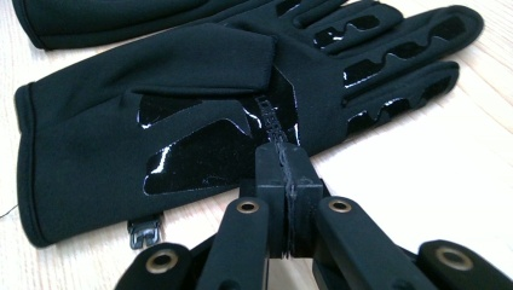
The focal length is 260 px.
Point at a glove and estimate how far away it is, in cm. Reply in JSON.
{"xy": [355, 70], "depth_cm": 12.7}
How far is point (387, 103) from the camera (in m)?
0.116
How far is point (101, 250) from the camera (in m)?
0.107
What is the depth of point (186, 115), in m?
0.117
